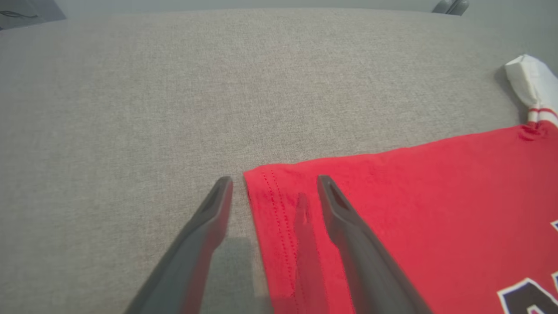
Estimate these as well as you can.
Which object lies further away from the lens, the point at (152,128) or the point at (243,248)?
point at (152,128)
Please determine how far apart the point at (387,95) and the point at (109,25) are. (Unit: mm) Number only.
256
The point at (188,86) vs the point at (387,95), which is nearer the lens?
point at (188,86)
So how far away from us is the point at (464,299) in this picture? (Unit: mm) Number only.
124
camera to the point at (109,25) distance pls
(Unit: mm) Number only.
179
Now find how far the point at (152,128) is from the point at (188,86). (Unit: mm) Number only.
44
